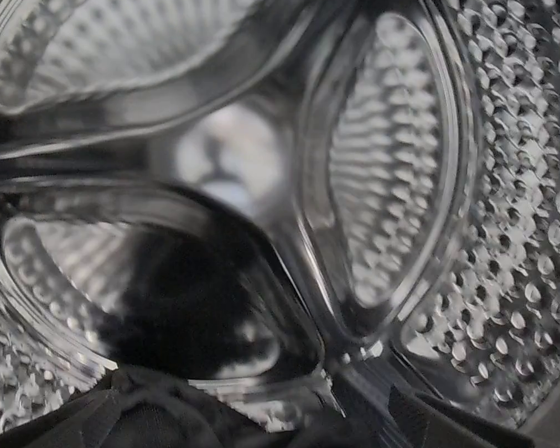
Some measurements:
Prompt: Point (72, 171) vs point (461, 147): is the first one farther from the camera?
Response: No.

Prompt: What's the camera's distance to point (341, 190)? Give it in metres.
Response: Approximately 0.258 m.

Prompt: Point (469, 227) further away than point (3, 192)?
Response: Yes.

Prompt: How far away from the viewer does point (344, 296) sit? Give it in metres.
Response: 0.276 m from the camera.

Prompt: Find the distance between point (14, 239) and the camera. Give it in metres.
Response: Roughly 0.184 m from the viewpoint.

